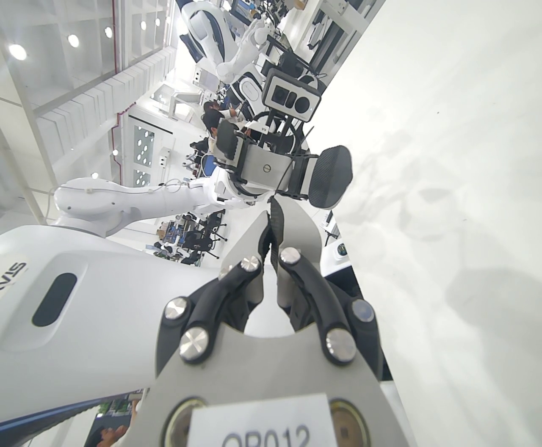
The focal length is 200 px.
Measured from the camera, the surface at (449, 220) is 196 mm away.
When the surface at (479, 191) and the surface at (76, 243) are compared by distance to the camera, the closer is the surface at (479, 191).
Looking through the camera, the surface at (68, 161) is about 3783 mm away.
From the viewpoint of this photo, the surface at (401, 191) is 248 mm away.
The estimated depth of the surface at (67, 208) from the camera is 384 mm.
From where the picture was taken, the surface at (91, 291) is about 285 mm away.
